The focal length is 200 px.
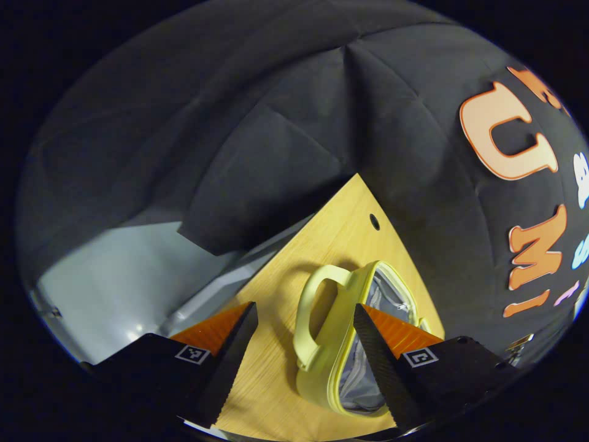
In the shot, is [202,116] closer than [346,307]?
No

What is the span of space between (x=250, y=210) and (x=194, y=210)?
274 mm

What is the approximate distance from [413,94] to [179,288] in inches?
50.31

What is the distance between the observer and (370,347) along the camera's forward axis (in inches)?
3.50

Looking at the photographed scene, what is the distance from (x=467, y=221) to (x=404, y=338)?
2.045ft

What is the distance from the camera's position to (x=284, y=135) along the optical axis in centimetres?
55.9

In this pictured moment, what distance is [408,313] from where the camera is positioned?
0.998ft

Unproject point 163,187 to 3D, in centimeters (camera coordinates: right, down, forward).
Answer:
(-52.4, -15.2, 64.8)

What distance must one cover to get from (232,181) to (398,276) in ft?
2.07

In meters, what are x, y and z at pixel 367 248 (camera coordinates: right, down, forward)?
(0.164, 0.071, 0.413)

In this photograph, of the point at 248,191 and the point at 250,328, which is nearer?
the point at 250,328

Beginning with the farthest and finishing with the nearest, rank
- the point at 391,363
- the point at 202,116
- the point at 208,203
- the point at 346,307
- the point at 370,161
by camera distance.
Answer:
the point at 208,203
the point at 370,161
the point at 202,116
the point at 346,307
the point at 391,363

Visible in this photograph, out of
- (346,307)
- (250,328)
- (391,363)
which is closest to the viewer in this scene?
(391,363)

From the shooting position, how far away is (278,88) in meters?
0.42

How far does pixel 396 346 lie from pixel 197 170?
79.3 centimetres

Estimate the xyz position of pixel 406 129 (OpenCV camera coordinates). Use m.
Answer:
(0.313, -0.299, 0.437)

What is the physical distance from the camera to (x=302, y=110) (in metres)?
0.49

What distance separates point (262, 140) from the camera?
572 mm

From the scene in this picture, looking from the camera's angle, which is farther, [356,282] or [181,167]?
[181,167]

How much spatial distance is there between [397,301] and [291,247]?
0.824 ft

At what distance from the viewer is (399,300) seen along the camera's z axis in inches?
12.16

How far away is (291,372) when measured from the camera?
144 mm

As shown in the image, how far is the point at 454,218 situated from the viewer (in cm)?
47.7
